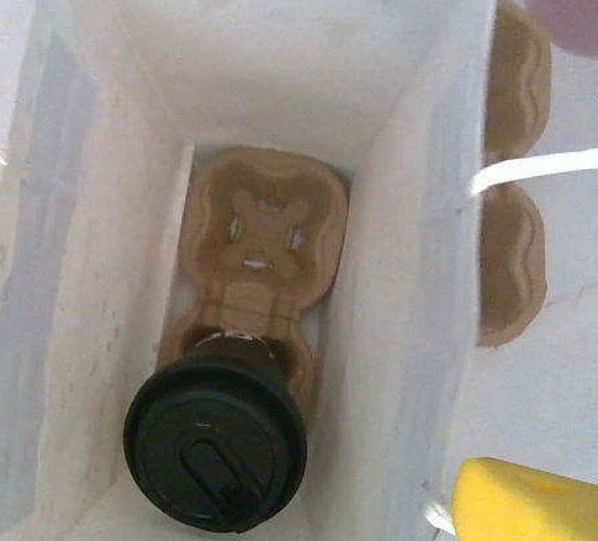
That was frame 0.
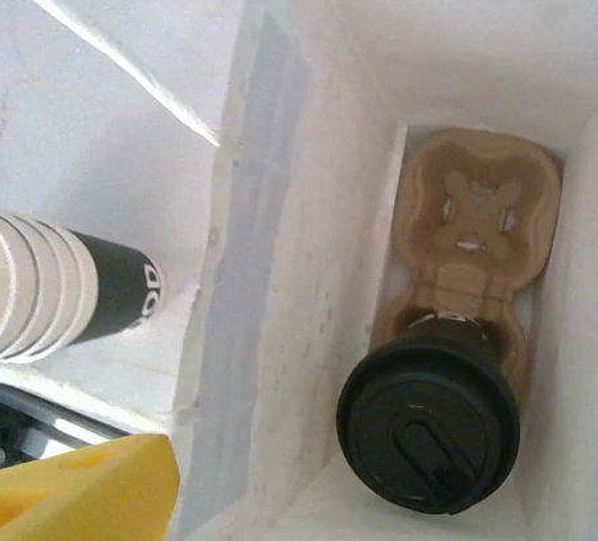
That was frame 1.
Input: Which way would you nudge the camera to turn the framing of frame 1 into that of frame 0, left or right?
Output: right
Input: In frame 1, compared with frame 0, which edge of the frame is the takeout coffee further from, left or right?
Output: left
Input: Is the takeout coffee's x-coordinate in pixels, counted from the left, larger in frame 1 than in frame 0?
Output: yes
